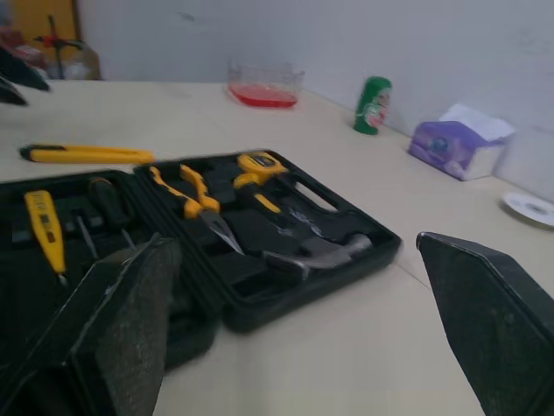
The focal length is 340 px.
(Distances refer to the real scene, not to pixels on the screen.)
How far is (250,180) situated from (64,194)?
7.21 inches

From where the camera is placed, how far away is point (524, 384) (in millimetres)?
60

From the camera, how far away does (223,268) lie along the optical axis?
25.8 cm

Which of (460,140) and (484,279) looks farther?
(460,140)

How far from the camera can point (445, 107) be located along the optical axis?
0.682 m

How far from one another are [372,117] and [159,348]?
2.294 ft

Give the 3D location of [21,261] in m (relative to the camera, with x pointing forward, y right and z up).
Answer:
(0.239, -0.179, -0.037)

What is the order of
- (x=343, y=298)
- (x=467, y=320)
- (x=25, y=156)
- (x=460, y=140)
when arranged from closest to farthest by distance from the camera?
1. (x=467, y=320)
2. (x=343, y=298)
3. (x=25, y=156)
4. (x=460, y=140)

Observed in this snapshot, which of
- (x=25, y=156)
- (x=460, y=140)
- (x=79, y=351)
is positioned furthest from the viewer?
(x=460, y=140)

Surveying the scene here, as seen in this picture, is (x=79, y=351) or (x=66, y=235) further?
(x=66, y=235)

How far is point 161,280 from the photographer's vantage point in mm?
83

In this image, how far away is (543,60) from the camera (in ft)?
1.808

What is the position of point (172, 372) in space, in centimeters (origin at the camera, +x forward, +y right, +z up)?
(20.7, -6.3, -10.0)

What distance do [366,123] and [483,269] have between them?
683 millimetres

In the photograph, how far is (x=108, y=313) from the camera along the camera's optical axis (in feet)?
0.193

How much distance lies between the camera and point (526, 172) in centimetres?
59.6

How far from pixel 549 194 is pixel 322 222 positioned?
0.478 m

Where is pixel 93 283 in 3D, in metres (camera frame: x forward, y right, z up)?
(0.066, -0.035, -0.014)

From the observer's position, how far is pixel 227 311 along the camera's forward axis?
0.232 m

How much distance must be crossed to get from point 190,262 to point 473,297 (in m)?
0.214

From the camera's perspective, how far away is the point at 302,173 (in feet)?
1.405

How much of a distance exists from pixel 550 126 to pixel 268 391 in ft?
2.054
